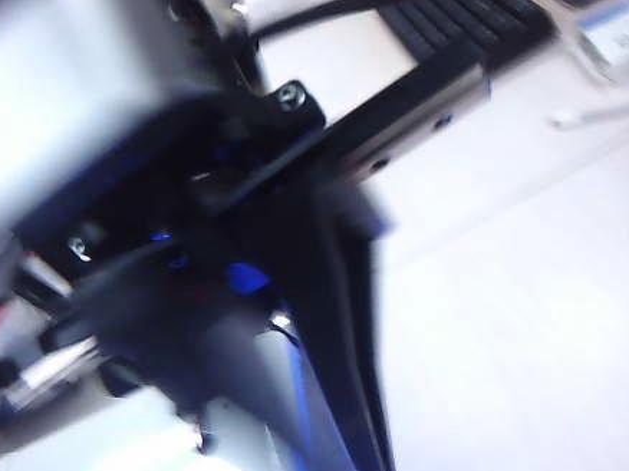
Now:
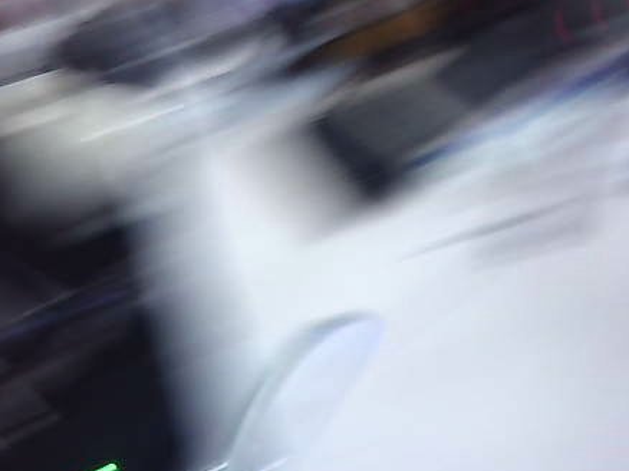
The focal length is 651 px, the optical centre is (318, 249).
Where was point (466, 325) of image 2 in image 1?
[623, 206]
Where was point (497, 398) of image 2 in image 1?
out of view
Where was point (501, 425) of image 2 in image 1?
out of view
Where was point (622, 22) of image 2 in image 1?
out of view
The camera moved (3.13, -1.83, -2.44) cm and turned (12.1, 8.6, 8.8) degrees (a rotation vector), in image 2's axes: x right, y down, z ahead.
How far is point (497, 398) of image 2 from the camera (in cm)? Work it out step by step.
Match in image 1: out of view, so can't triangulate
Depth by eye ≈ 48.8 cm
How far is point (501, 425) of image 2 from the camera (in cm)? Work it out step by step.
Match in image 1: out of view, so can't triangulate
Depth by eye ≈ 47.0 cm
